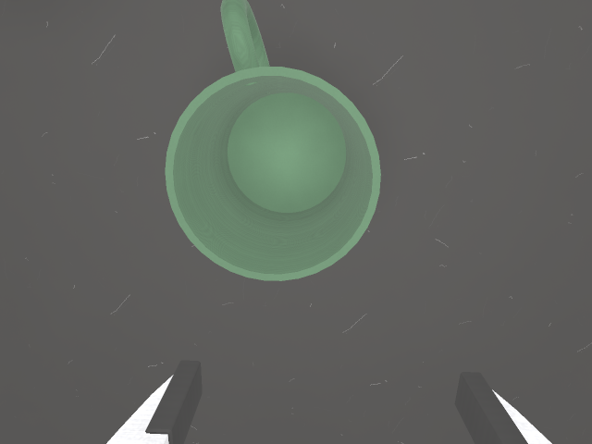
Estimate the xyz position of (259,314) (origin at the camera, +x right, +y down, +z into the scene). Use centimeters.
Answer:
(-2.7, 6.8, 26.9)

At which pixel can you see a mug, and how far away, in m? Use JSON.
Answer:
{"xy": [271, 165], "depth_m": 0.235}

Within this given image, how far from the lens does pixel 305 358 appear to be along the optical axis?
10.96 inches

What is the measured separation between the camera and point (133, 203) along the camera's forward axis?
0.818 feet

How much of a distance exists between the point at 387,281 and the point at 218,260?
0.486ft

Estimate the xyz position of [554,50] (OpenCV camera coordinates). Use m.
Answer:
(0.151, -0.100, 0.216)

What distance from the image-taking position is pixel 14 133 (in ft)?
0.783

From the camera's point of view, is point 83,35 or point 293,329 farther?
point 293,329

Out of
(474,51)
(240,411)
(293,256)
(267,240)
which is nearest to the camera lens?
(293,256)

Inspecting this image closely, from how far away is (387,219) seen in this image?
247mm

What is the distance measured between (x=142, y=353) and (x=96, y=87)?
191mm

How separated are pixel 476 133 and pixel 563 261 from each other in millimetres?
109

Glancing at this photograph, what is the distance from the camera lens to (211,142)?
0.619 ft

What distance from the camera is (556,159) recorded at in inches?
9.17

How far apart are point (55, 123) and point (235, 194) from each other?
12.6 centimetres

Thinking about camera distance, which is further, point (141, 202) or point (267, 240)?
point (141, 202)

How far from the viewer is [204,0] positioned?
214 mm

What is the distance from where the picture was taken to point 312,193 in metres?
0.240
